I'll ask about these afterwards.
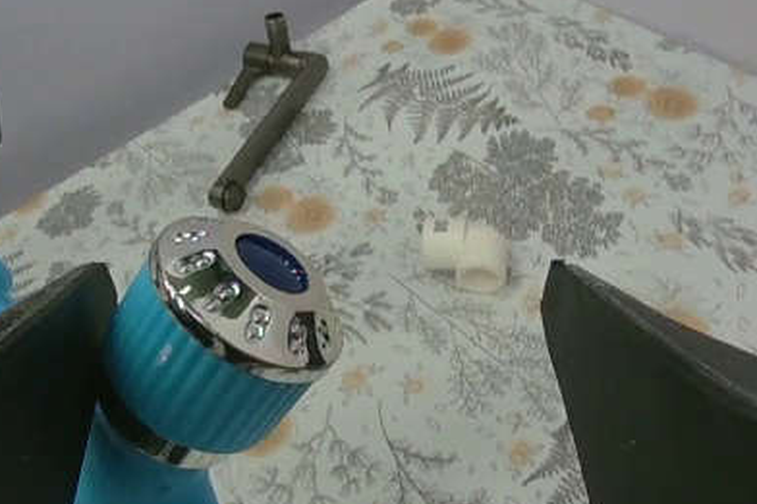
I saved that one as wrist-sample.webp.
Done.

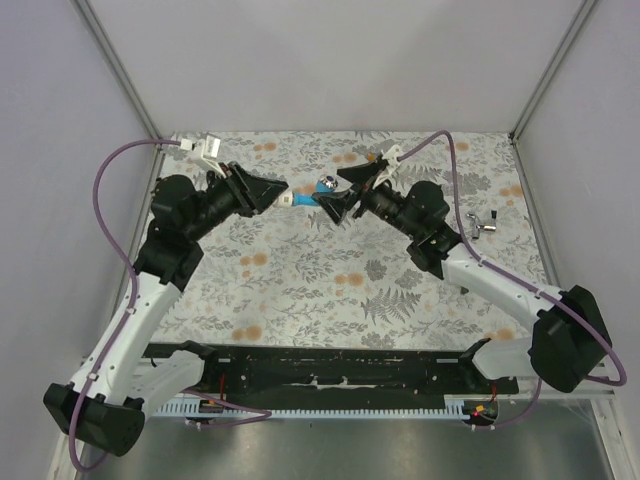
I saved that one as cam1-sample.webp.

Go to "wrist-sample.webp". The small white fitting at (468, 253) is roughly 5.7 cm across.
